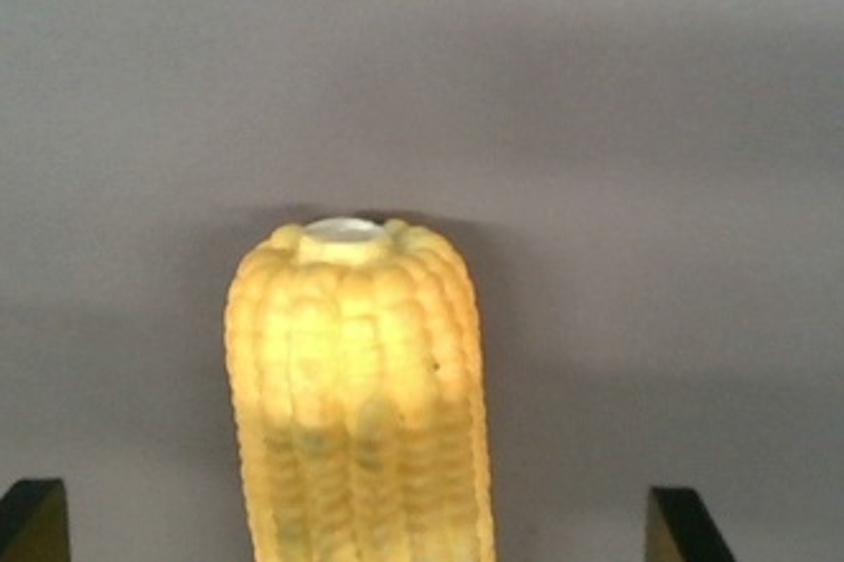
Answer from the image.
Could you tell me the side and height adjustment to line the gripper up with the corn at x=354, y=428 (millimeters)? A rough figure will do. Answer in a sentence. The in-plane displacement between the gripper axis and the corn at x=354, y=428 amounts to 3 mm left and 9 mm up.
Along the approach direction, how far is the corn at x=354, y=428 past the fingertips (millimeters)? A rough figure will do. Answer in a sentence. In the pointing direction, the distance still to close between the jaws and the corn at x=354, y=428 is 12 mm.
